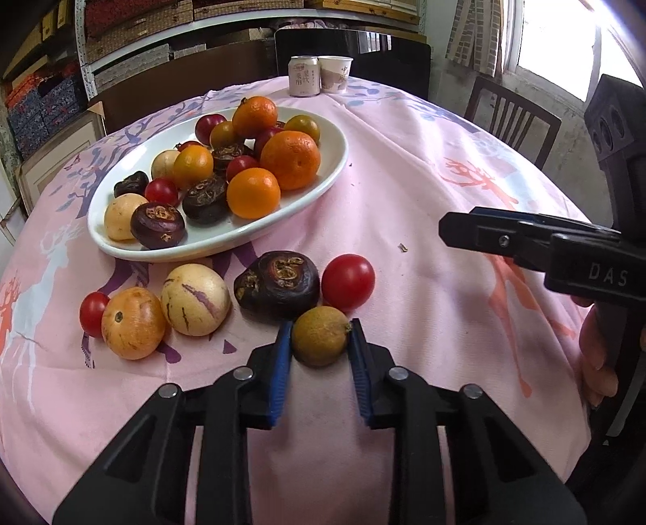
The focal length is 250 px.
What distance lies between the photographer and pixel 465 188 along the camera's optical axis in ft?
0.70

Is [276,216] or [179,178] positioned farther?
[179,178]

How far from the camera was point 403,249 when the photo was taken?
16.6 centimetres

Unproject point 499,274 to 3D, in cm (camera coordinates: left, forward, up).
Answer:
(-12.8, 14.3, -0.6)

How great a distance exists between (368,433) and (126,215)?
0.669ft

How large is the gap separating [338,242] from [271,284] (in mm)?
64

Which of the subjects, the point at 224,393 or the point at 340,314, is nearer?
the point at 224,393

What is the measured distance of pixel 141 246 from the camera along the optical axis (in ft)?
0.48

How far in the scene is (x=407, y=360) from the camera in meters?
0.12

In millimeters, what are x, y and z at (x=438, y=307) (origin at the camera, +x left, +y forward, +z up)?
(-70, 133, -24)

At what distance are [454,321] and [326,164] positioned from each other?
0.518 feet

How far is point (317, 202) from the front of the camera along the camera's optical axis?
193 mm

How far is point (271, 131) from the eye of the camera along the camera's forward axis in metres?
0.20

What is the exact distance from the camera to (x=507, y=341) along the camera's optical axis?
111mm

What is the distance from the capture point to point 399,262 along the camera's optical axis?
0.16m

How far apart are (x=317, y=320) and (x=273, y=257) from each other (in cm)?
4.6

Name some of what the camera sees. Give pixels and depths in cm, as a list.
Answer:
- red tomato [348, 281]: 12.6 cm
- small brown fruit [320, 341]: 10.5 cm

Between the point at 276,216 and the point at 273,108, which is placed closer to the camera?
the point at 276,216
